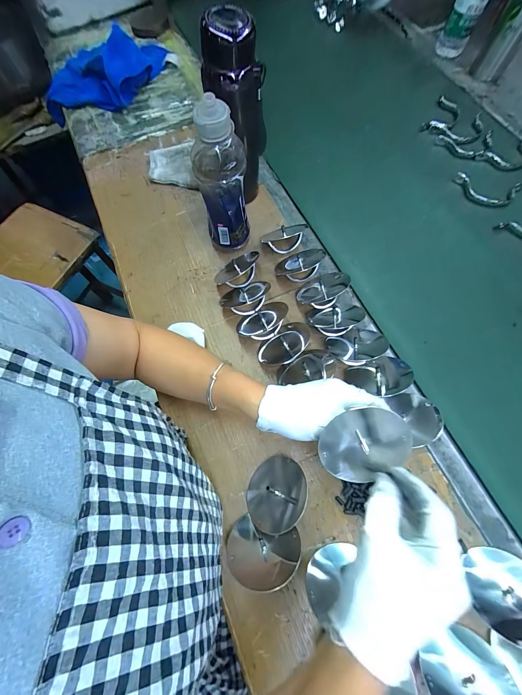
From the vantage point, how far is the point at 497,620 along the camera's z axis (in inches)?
12.23

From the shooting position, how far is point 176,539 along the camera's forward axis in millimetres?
218

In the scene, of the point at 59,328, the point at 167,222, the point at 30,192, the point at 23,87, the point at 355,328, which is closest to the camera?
the point at 59,328

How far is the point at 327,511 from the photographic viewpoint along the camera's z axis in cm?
36.6

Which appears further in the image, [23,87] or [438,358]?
[23,87]

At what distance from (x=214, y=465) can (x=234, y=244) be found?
0.35 metres

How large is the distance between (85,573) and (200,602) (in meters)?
0.10

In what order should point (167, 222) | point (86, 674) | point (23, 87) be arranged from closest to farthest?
1. point (86, 674)
2. point (167, 222)
3. point (23, 87)

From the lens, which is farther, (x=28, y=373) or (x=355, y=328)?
(x=355, y=328)

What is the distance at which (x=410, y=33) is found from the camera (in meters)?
0.72

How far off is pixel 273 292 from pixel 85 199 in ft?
3.42

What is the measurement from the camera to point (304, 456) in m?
0.39

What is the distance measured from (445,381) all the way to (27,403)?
52.4 cm

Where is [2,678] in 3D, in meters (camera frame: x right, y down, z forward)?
(-0.110, 0.139, 0.118)

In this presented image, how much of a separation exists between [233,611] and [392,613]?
21.0 cm

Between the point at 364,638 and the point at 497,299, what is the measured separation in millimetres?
477

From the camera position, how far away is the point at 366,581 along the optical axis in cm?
21.9

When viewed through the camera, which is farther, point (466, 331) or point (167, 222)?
point (167, 222)

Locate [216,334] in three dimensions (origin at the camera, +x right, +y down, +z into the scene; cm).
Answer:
(-7.4, -2.2, 45.1)

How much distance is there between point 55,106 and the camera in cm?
64.3

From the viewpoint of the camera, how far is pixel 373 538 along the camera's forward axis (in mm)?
229

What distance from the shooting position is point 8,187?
1.04 meters

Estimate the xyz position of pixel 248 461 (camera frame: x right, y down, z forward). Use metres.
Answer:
(-0.019, 0.156, 0.391)
